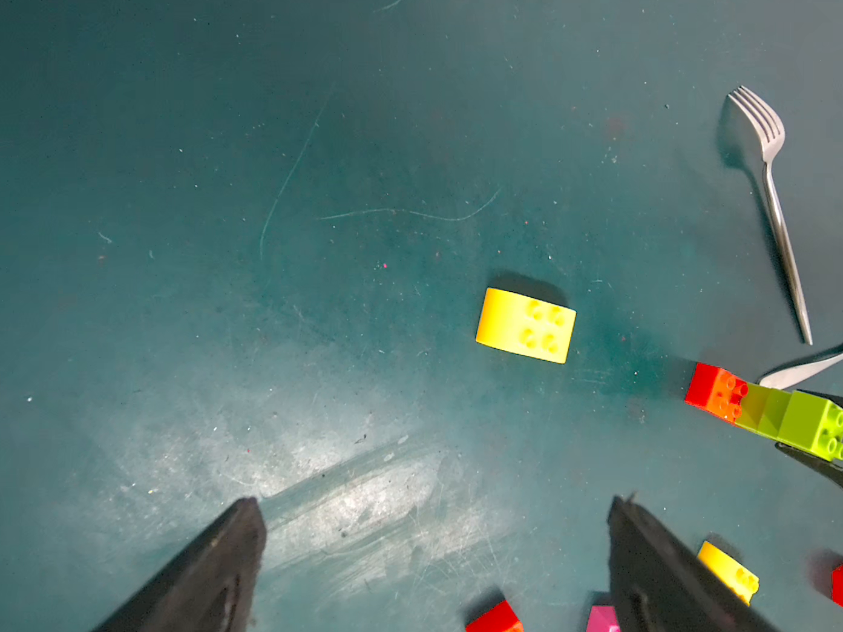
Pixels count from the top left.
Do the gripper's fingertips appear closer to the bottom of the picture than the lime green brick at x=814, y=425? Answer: Yes.
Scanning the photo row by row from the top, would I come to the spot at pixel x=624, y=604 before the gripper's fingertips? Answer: No.
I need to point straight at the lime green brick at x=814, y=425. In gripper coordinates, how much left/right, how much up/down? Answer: Right 23.0 centimeters; down 9.0 centimeters.
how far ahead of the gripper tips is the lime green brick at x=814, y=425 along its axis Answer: 12.6 centimeters.
